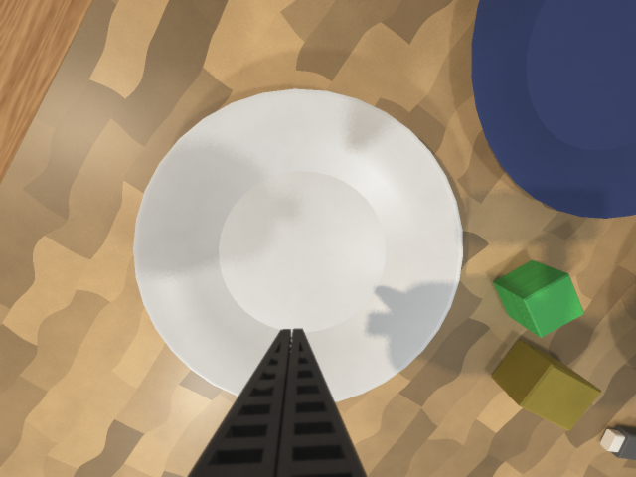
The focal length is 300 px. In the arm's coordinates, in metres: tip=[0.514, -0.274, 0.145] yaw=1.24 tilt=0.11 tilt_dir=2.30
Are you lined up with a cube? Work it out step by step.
Cube: pixel (539, 297)
Going straight down, the gripper lands at: (293, 268)
Gap right in the image ≈ 0.148 m
Gap up in the image ≈ -0.018 m
Image right, in the arm's axes = (cos(yaw), sin(yaw)) = (cos(1.24), sin(1.24)) = (0.325, 0.946)
Image up, in the arm's axes = (-sin(yaw), cos(yaw)) = (-0.946, 0.325)
Move = gap right * image right + gap up * image up = 0.148 * (0.325, 0.946) + (-0.018) * (-0.946, 0.325) = (0.065, 0.134) m
Goal = tip + move = (0.514, -0.274) + (0.065, 0.134) = (0.579, -0.140) m
Distance to move = sqrt(0.065^2 + 0.134^2) = 0.149 m
Lined up (within 0.02 m)? 0.149 >= 0.02, so no
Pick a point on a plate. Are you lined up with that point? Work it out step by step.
Plate: pixel (298, 239)
Going straight down, the gripper lands at: (293, 268)
Gap right in the image ≈ 0.005 m
Gap up in the image ≈ 0.019 m
Image right, in the arm's axes = (cos(yaw), sin(yaw)) = (cos(1.24), sin(1.24)) = (0.325, 0.946)
Image up, in the arm's axes = (-sin(yaw), cos(yaw)) = (-0.946, 0.325)
Move = gap right * image right + gap up * image up = 0.005 * (0.325, 0.946) + 0.019 * (-0.946, 0.325) = (-0.016, 0.011) m
Goal = tip + move = (0.514, -0.274) + (-0.016, 0.011) = (0.498, -0.263) m
Distance to move = sqrt((-0.016)^2 + 0.011^2) = 0.019 m
Lined up (within 0.02 m)? 0.019 < 0.02, so yes
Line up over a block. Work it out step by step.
Block: pixel (545, 386)
Going straight down, the gripper lands at: (293, 268)
Gap right in the image ≈ 0.159 m
Gap up in the image ≈ -0.080 m
Image right, in the arm's axes = (cos(yaw), sin(yaw)) = (cos(1.24), sin(1.24)) = (0.325, 0.946)
Image up, in the arm's axes = (-sin(yaw), cos(yaw)) = (-0.946, 0.325)
Move = gap right * image right + gap up * image up = 0.159 * (0.325, 0.946) + (-0.080) * (-0.946, 0.325) = (0.127, 0.124) m
Goal = tip + move = (0.514, -0.274) + (0.127, 0.124) = (0.641, -0.150) m
Distance to move = sqrt(0.127^2 + 0.124^2) = 0.177 m
Lined up already (within 0.02 m)? 0.177 >= 0.02, so no
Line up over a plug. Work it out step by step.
Plug: pixel (620, 441)
Going straight down, the gripper lands at: (293, 268)
Gap right in the image ≈ 0.252 m
Gap up in the image ≈ -0.157 m
Image right, in the arm's axes = (cos(yaw), sin(yaw)) = (cos(1.24), sin(1.24)) = (0.325, 0.946)
Image up, in the arm's axes = (-sin(yaw), cos(yaw)) = (-0.946, 0.325)
Move = gap right * image right + gap up * image up = 0.252 * (0.325, 0.946) + (-0.157) * (-0.946, 0.325) = (0.230, 0.187) m
Goal = tip + move = (0.514, -0.274) + (0.230, 0.187) = (0.744, -0.087) m
Distance to move = sqrt(0.230^2 + 0.187^2) = 0.296 m
Lined up already (within 0.02 m)? 0.296 >= 0.02, so no
